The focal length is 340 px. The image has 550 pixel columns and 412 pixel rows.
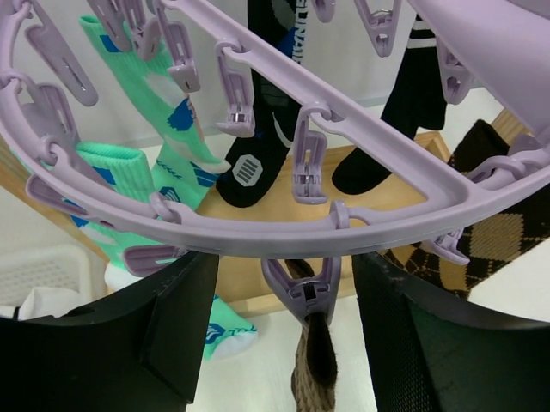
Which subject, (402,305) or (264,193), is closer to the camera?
(402,305)

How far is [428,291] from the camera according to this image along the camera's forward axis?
9.0cm

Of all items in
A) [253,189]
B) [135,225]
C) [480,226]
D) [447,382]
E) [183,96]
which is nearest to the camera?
[447,382]

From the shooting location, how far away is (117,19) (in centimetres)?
26.1

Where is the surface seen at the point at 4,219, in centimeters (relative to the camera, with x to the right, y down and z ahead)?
(-46.5, 2.2, 56.2)

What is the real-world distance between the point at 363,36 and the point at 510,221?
1.586 feet

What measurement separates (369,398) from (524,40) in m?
0.457

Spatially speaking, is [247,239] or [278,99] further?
[278,99]

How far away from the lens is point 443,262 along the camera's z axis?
262mm

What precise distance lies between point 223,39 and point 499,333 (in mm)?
160

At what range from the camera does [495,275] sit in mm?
522

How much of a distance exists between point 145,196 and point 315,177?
0.431 ft

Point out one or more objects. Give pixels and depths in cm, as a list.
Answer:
- diamond-patterned sock [507,233]: 19.8 cm

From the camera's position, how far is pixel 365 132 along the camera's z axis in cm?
12.4

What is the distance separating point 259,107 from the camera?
0.483 m

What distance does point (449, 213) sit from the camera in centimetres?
10.1

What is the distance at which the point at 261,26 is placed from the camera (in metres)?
0.389

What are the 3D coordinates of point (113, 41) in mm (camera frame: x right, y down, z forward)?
(-142, -140, 282)
